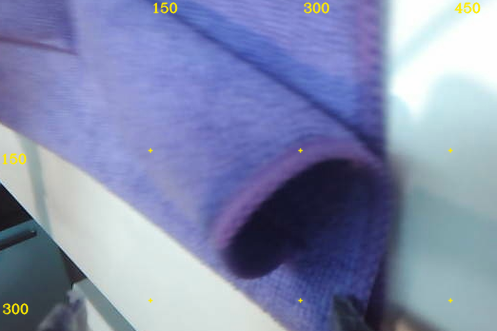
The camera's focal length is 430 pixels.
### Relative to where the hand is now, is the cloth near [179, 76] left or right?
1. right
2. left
2. left

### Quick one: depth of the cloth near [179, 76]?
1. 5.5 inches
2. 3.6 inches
1. 5.5 inches

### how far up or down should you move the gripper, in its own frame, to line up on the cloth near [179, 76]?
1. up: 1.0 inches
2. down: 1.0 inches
1. up: 1.0 inches

